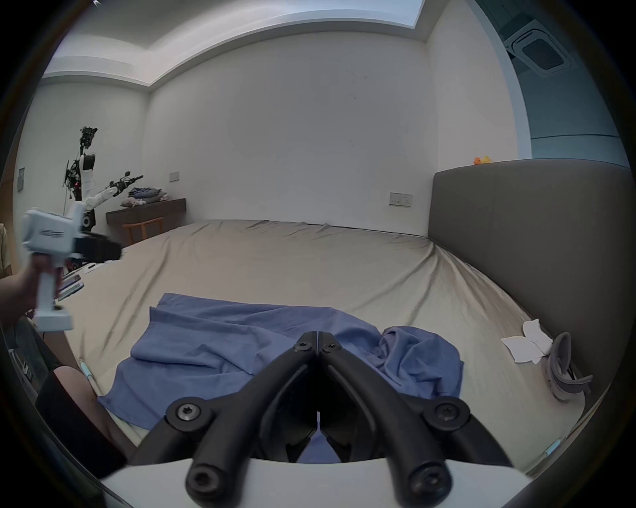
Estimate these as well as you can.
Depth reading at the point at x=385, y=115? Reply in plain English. The point at x=385, y=115 lies at roughly 110.2 cm from the camera.
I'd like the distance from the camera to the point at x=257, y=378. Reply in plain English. The range from the camera to the point at x=257, y=378 is 6.2 cm.
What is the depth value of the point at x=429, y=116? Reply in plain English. The scene depth at the point at x=429, y=116 is 103.1 cm.
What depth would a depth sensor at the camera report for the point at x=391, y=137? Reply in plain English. In camera coordinates, the point at x=391, y=137 has a depth of 115.6 cm.
